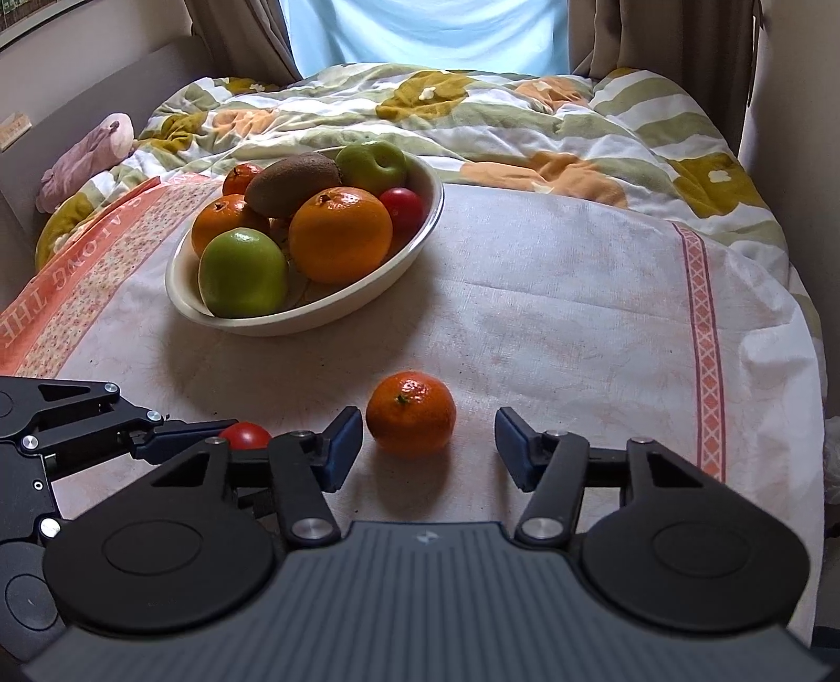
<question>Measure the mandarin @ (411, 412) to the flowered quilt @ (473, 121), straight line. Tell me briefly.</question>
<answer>I get 725 mm.</answer>
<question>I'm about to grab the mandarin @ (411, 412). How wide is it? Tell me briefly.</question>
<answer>About 36 mm across.</answer>
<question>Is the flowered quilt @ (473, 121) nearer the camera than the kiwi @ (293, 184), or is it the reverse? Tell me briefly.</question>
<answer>The kiwi, it seems.</answer>
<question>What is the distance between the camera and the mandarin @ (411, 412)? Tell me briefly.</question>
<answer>The mandarin @ (411, 412) sits about 146 mm away.</answer>
